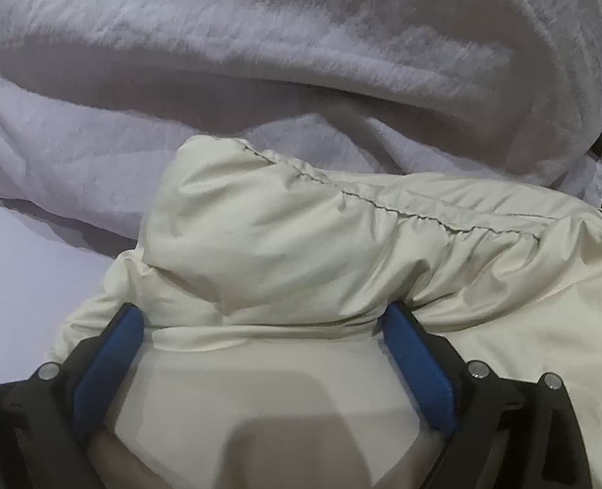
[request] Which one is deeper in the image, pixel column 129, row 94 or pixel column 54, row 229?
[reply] pixel column 54, row 229
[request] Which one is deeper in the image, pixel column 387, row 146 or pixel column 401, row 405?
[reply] pixel column 387, row 146
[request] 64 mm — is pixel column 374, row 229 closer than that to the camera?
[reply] no
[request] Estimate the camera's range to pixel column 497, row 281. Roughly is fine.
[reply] 101 mm
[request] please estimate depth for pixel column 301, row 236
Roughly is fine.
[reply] 93 mm
